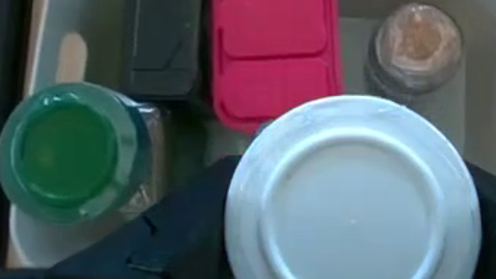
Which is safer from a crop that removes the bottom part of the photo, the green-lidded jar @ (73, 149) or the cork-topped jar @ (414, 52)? the cork-topped jar
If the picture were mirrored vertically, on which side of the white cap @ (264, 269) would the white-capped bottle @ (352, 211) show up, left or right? right
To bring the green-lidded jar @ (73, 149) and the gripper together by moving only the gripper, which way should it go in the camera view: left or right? left
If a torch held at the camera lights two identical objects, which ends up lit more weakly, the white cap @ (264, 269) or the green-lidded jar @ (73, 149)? the green-lidded jar
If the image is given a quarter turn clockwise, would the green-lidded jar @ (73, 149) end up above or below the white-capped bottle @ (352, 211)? above
